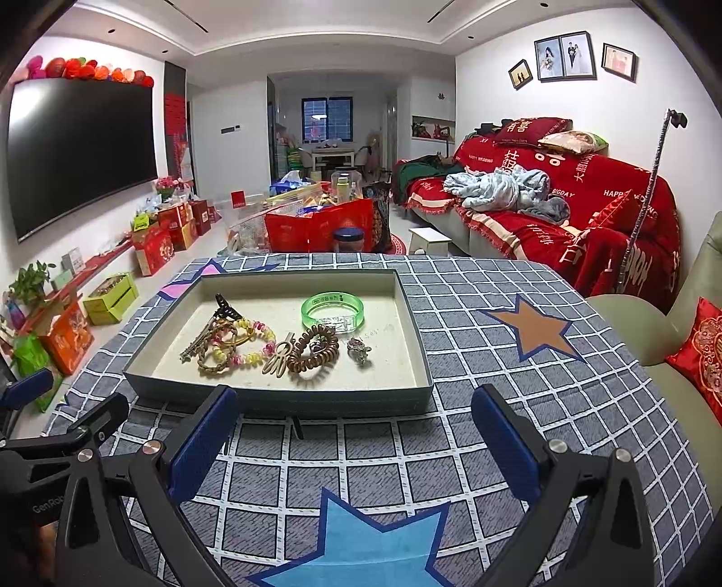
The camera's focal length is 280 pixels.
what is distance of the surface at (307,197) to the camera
around 3.5 feet
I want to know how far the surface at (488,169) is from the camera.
around 6.6 feet
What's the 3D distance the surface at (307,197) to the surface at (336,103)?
around 17.3 feet
